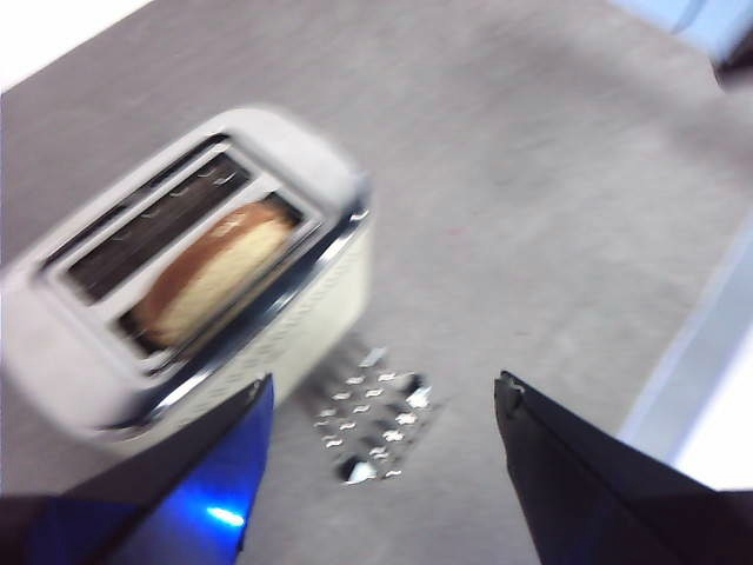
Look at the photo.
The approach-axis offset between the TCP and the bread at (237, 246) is 20.2 cm.
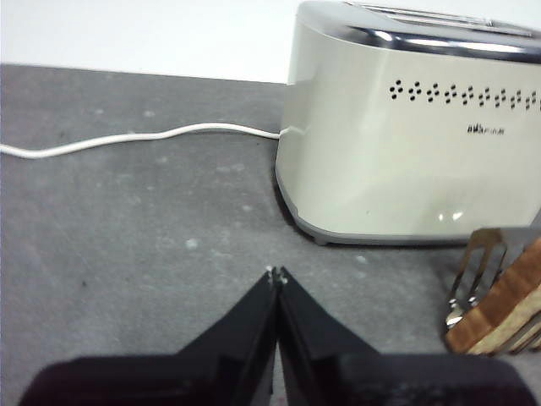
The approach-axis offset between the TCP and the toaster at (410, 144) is 16.2 cm.
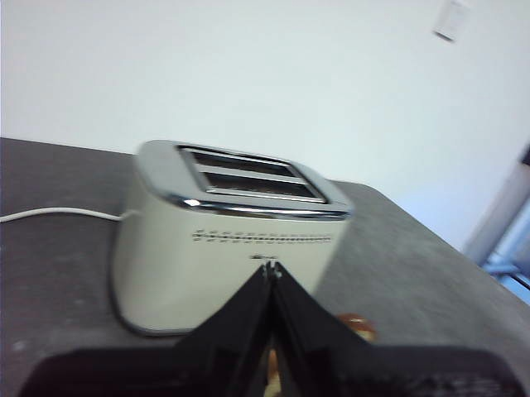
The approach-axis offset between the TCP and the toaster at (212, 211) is 20.3 cm.
